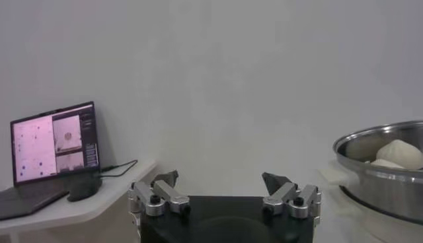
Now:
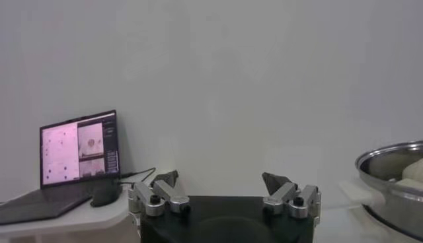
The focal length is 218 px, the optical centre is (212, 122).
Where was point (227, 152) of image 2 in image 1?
[210, 141]
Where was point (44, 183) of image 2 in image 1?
[18, 180]
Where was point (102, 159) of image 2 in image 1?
[81, 153]
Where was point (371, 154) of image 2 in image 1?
[348, 138]
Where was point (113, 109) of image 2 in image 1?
[90, 101]
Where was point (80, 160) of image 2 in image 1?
[57, 155]
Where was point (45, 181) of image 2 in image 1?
[19, 179]
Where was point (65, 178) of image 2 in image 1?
[41, 174]
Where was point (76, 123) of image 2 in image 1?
[50, 116]
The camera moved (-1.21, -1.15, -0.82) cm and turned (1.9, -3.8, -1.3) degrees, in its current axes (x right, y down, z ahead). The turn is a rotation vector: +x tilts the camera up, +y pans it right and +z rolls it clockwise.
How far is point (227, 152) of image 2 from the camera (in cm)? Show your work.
Same point in image 1: (210, 141)
Lens distortion: small
Without the rotation = (210, 141) rotated by (-1.9, 3.8, 1.3) degrees = (224, 148)
Disparity in y = 148 - 152 = -4 px, too small to triangulate
Depth: about 74.4 cm
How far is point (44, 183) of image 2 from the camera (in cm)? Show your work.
Same point in image 1: (18, 180)
Lens distortion: small
Without the rotation = (18, 180) rotated by (-1.9, 3.8, 1.3) degrees = (40, 180)
Disparity in x = 40 - 44 = -4 px, too small to triangulate
Depth: about 86.0 cm
